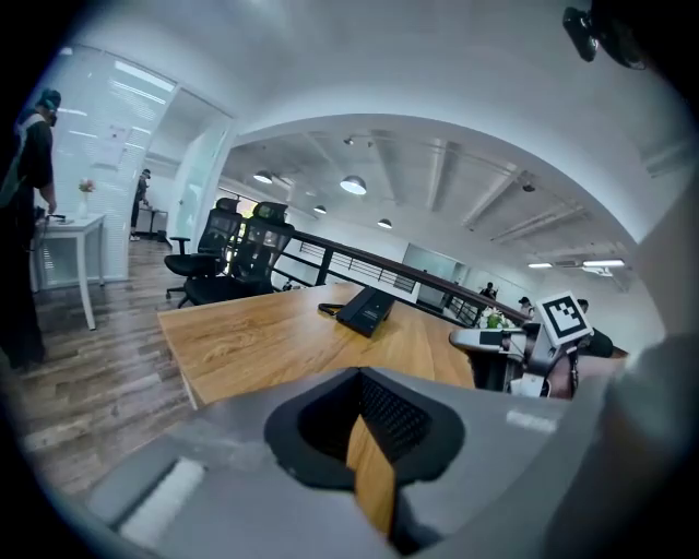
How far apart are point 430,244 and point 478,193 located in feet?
7.66

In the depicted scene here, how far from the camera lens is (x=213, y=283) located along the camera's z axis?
1065 millimetres

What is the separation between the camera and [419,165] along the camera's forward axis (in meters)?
3.34

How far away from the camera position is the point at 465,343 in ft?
0.67

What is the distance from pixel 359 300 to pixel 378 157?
14.026 feet

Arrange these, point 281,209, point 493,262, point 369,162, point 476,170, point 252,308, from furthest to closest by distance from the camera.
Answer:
point 493,262 > point 369,162 > point 476,170 > point 281,209 > point 252,308

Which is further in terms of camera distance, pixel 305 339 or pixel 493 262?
pixel 493 262

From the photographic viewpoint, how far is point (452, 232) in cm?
510.0

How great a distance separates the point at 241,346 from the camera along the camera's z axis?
26.7cm

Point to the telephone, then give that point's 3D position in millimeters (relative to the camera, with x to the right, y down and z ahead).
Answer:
[365, 311], at (38, 88, 502)

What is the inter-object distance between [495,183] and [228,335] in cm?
482.5

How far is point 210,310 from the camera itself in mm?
321

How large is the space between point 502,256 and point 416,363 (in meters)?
6.57

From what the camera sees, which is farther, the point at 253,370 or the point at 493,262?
the point at 493,262

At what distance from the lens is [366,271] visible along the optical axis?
22.323 feet

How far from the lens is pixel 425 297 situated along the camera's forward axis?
645.6 centimetres

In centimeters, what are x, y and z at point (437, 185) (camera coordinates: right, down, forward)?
(222.4, -259.5, 370.0)

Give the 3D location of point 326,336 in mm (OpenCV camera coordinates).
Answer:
(-68, 136, 404)
